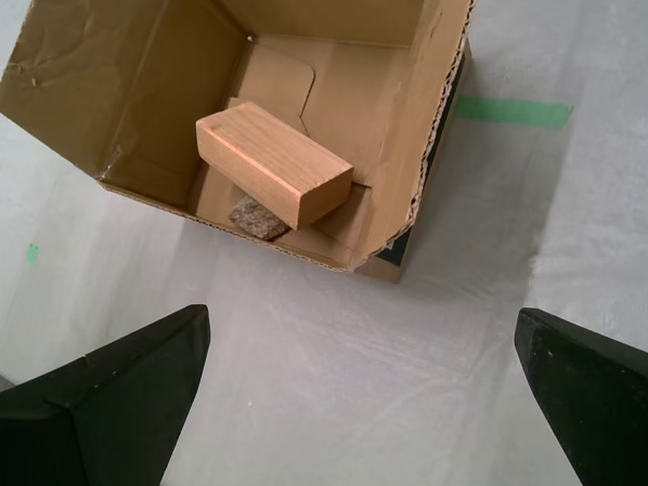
Measured from the camera, the point at (400, 325) is 31.0cm away.
Between the point at (499, 196) and the point at (14, 303), the greater distance from the camera belongs to the point at (14, 303).
The point at (326, 372) sits 32.5cm from the camera.
Measured point to point, the point at (504, 193) and the point at (14, 303) are 55.6cm apart.
Seen from the camera, of the point at (334, 141) and the point at (360, 429) the further one is the point at (334, 141).
